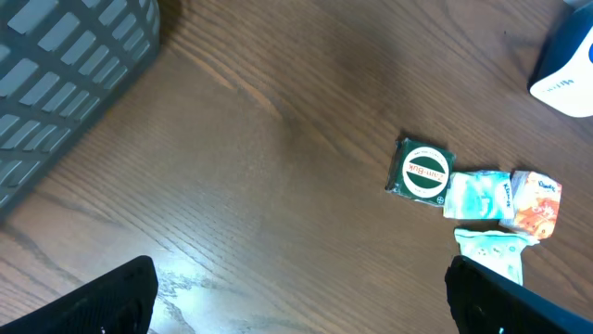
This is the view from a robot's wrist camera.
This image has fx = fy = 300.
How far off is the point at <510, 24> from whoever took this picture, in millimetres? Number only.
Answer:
394
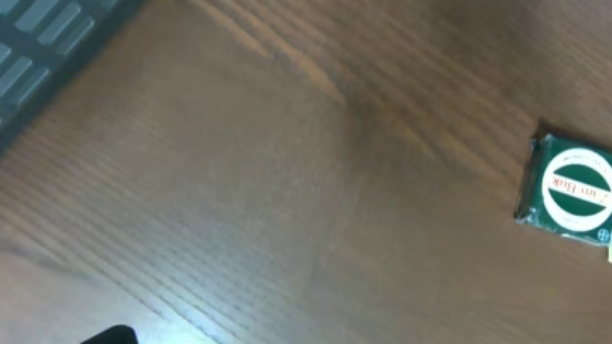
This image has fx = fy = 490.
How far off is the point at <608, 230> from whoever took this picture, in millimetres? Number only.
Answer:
308
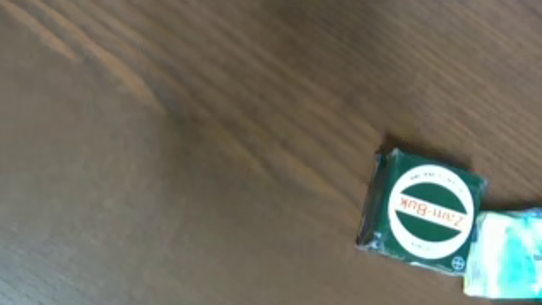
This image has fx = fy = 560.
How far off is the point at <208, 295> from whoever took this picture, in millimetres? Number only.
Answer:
325
